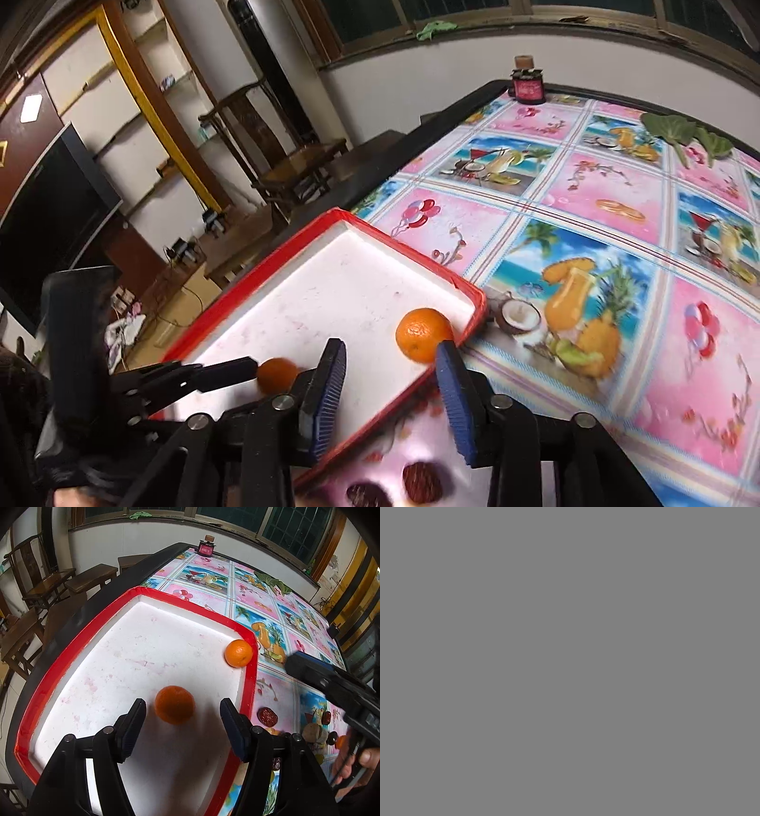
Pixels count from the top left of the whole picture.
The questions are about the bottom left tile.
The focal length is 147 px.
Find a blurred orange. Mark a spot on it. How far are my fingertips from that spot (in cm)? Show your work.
Where the fingertips would meet: at (182, 700), depth ≈ 13.1 cm
Blurred orange: at (174, 705), depth ≈ 11.7 cm
Ahead = object depth - fingertip depth = 11.7 - 13.1 = -1.4 cm
Right of the fingertips ≈ -0.6 cm
Down from the fingertips ≈ 0.0 cm
Distance = √(ahead² + right² + down²) = √((-1.4)² + (-0.6)² + 0.0²) = 1.5 cm
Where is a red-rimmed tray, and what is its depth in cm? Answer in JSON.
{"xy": [249, 678], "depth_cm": 16.3}
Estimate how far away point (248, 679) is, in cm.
16.4
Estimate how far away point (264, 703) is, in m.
0.17
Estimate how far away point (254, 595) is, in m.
0.33
